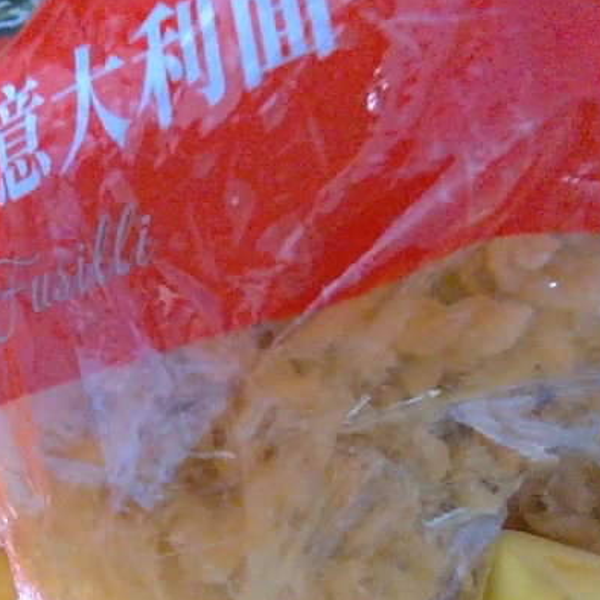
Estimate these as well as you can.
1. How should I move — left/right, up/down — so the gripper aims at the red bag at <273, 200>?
0.3 cm right, 5.7 cm up
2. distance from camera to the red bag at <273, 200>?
approximately 7.4 cm
